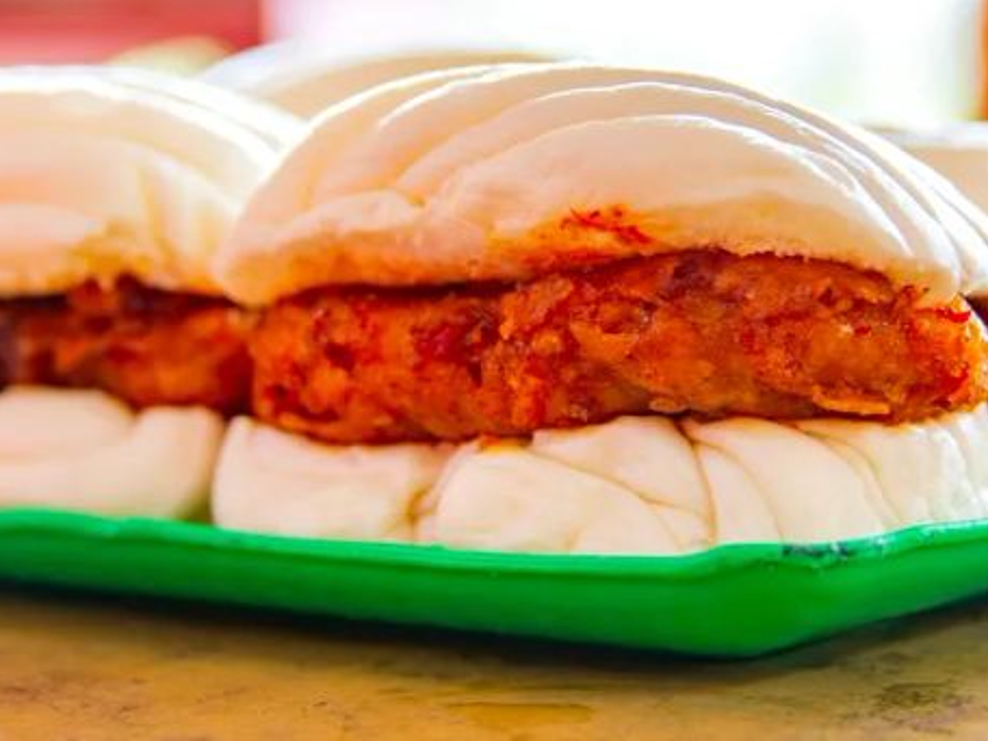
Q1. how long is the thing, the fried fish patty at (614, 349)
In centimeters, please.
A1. About 8.9cm.

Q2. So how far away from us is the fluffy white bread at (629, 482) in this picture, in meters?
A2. I'd estimate 0.458m.

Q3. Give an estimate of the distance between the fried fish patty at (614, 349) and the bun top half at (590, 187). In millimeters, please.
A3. It comes to 20mm.

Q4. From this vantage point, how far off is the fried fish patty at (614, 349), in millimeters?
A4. About 458mm.

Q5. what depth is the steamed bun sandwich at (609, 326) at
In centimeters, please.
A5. Maybe 45.8cm.

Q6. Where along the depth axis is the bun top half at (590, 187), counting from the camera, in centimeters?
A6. The bun top half at (590, 187) sits about 45.6cm away.

